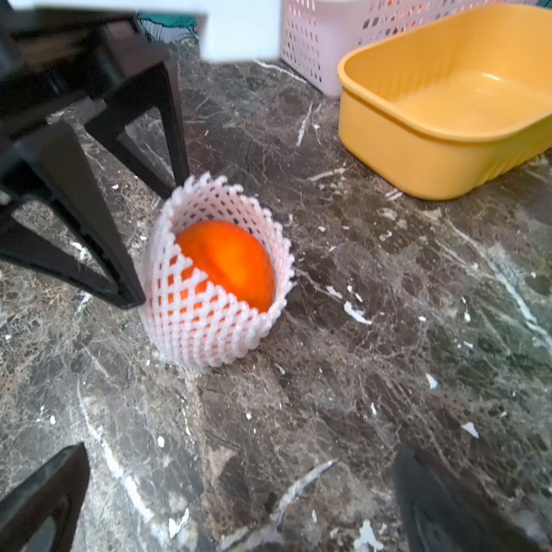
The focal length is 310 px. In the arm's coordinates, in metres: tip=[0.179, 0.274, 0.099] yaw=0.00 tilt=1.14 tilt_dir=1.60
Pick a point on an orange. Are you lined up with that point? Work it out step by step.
Orange: at (227, 258)
Where the gripper would land, going straight down: (250, 498)
Gap right in the picture ≈ -0.009 m
Gap up in the picture ≈ 0.094 m
Picture right, in the arm's axes = (cos(yaw), sin(yaw)) = (cos(0.00), sin(0.00)) = (1.000, 0.000)
Picture up, in the arm's axes = (-sin(yaw), cos(yaw)) = (0.000, 1.000)
Move = gap right × picture right + gap up × picture up = -0.009 × (1.000, 0.000) + 0.094 × (0.000, 1.000) = (-0.009, 0.094) m
Goal = tip + move = (0.179, 0.274) + (-0.009, 0.094) = (0.170, 0.368) m
Length of the move = √((-0.009)² + 0.094²) = 0.094 m
Lined up (within 0.02 m)? 0.094 ≥ 0.02, so no
